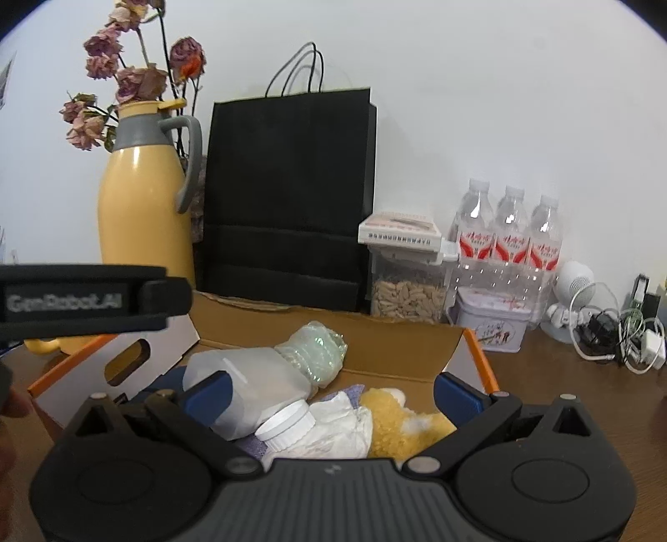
Is the spot at (x=505, y=149) nearer than 80 centimeters to the camera or not? Answer yes or no.
yes
Any idea how far the spot at (x=381, y=343) is from the cardboard box seen at (x=417, y=355)? No need to be exact. Reply in plain English.
The distance is about 4 centimeters.
What's the distance to the cardboard box seen at (x=417, y=355) from the camera position? No need to be exact. Reply in plain English.
31 centimeters, roughly.
Can you see whether the spot at (x=477, y=497) or the spot at (x=341, y=207) is farther from the camera? Reply in plain English.
The spot at (x=341, y=207), it's more distant.
Estimate the camera's range to the spot at (x=449, y=446). No need to be exact. Reply in plain English.
Close to 6 centimeters.
How much farther into the scene does the spot at (x=381, y=343) lie than the spot at (x=163, y=400)? No need to be exact. Reply in plain English.
About 23 centimeters.
